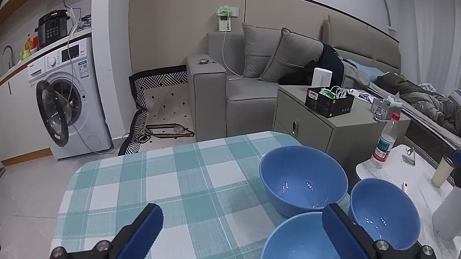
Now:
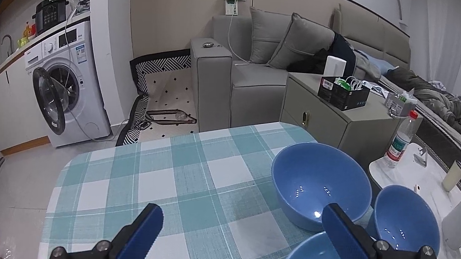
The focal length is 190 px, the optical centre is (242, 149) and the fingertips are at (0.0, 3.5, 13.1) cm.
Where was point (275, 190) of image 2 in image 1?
[264, 187]
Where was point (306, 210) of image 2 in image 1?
[292, 203]
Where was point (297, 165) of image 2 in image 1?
[283, 165]
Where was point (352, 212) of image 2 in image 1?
[332, 200]
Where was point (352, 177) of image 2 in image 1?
[331, 173]
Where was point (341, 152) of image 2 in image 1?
[321, 153]
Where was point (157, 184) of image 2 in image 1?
[163, 185]
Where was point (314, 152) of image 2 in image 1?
[297, 153]
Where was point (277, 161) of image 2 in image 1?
[264, 161]
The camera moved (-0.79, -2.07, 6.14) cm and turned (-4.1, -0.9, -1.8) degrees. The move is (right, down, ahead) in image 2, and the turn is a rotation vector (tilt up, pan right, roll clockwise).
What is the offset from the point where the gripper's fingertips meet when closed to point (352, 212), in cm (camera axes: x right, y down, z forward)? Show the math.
In image 1: (332, 200)
Lens distortion: too large to triangulate
Estimated depth ≈ 24.5 cm
Right of the camera ≈ 16.9 cm
Down from the camera ≈ 9.7 cm
From the fingertips = (right, down, depth) - fingertips = (16.9, 9.7, 24.5) - (0.0, 3.5, 13.1) = (16.9, 6.2, 11.4) cm
Between the fingers? no
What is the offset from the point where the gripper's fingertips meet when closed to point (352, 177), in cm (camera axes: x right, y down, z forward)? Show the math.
In image 1: (331, 173)
Lens distortion: too large to triangulate
Estimated depth ≈ 29.1 cm
Right of the camera ≈ 19.2 cm
Down from the camera ≈ 5.0 cm
From the fingertips = (right, down, depth) - fingertips = (19.2, 5.0, 29.1) - (0.0, 3.5, 13.1) = (19.2, 1.5, 16.0) cm
Between the fingers? no
